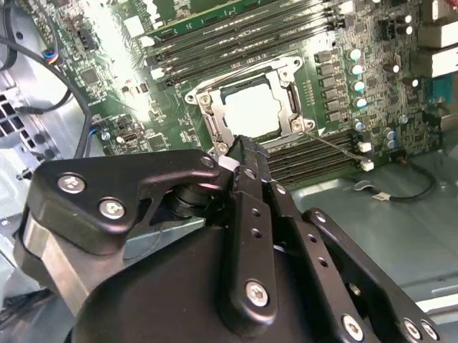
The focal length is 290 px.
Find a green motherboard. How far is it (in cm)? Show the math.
Location: (172, 74)
Endpoints: (83, 93), (426, 93)
Size in pixels = 426 - 83 = 343 px
True size ≈ 29.9 cm
Distance = focal length × true size / size in pixels = 290 × 29.9 / 343 = 25.3 cm
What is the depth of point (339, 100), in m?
0.246
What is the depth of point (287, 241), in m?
0.096
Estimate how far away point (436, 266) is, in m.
0.175
